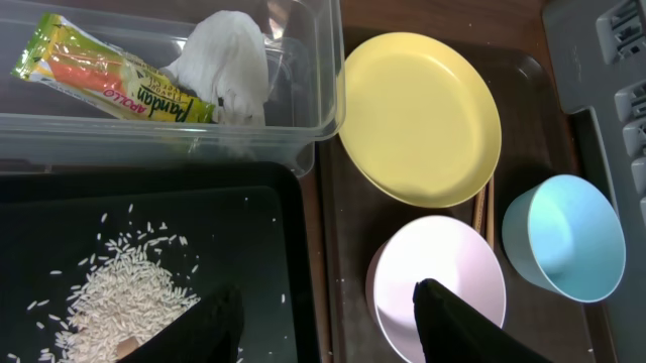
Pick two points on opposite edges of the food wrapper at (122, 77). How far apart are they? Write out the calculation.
Actual span ≈ 4.8 cm
Endpoints: (106, 111), (134, 55)
Span in the image = √((134 - 106)² + (111 - 55)²) = 63 px
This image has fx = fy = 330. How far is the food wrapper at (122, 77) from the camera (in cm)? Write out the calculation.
Distance = focal length · actual span / span in the image = 330 · 4.8 / 63 = 25.1 cm
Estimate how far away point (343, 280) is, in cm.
28.4
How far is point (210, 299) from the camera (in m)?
0.078
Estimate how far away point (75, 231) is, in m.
0.237
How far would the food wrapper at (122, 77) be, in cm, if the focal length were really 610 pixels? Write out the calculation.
Distance = focal length · actual span / span in the image = 610 · 4.8 / 63 = 46.5 cm
